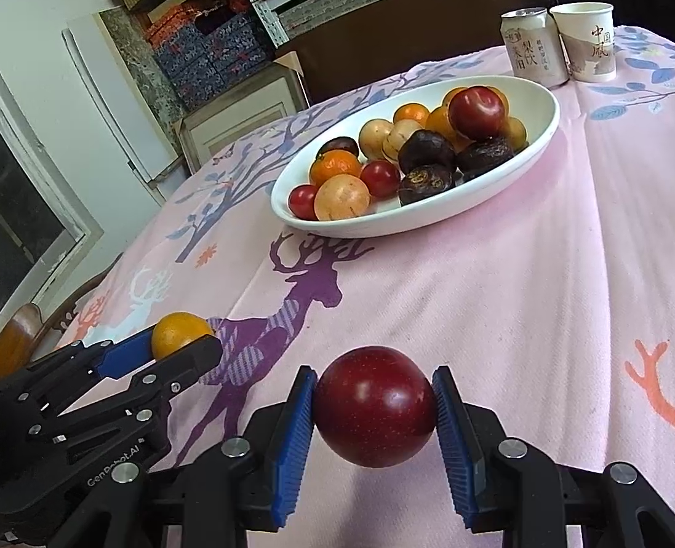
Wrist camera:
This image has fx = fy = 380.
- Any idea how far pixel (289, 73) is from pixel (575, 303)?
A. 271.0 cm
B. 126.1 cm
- B
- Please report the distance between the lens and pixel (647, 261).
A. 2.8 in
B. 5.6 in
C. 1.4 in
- B
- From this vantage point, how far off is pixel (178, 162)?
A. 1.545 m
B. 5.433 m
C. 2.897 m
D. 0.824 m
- A
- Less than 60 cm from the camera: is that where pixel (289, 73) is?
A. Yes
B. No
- B
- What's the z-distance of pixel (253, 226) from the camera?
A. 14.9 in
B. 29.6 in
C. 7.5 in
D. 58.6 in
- A
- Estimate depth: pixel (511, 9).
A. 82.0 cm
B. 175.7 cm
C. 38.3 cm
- A
